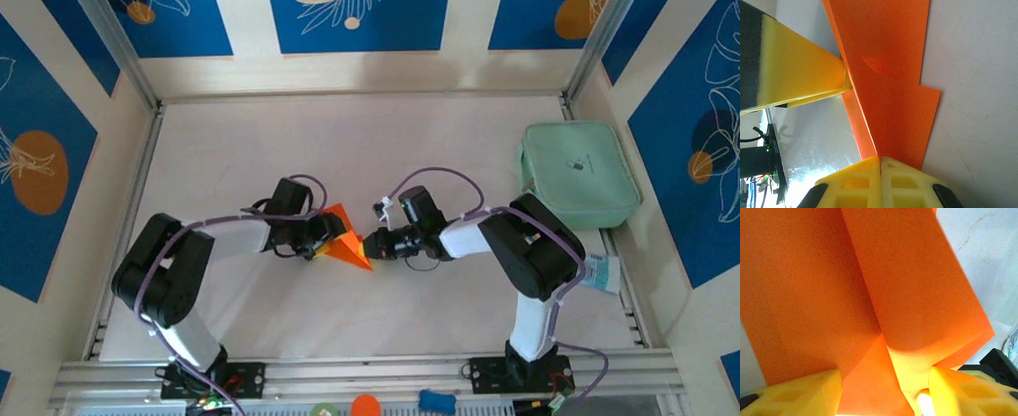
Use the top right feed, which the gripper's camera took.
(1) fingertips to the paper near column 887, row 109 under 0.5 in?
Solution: Nope
